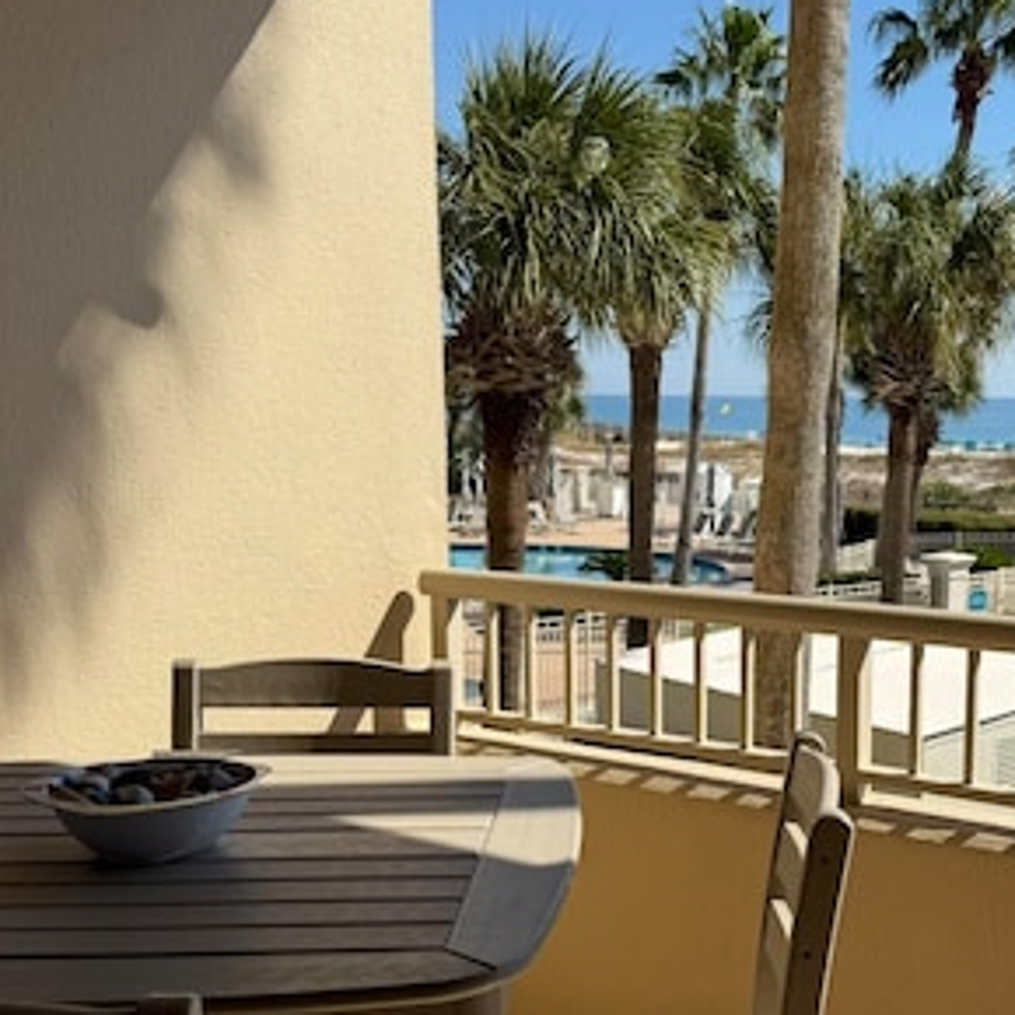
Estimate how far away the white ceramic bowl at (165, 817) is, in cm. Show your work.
Edge pixels: (45, 801), (259, 771)
Real span ≈ 26.4 cm
Span in the image = √((259 - 45)² + (801 - 771)²) = 216 px
Focal length ≈ 1500 px
Depth = focal length · real span / span in the image = 1500 · 26.4 / 216 = 183.3 cm
